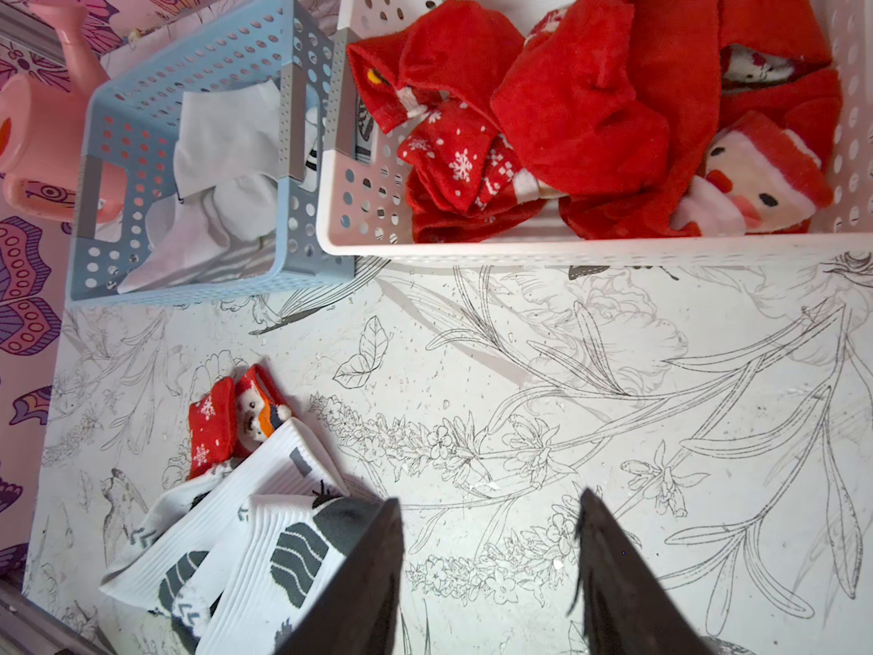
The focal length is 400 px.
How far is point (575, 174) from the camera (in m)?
0.214
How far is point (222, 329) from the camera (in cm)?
40.9
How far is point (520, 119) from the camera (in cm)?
21.6
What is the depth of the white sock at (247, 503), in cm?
31.8
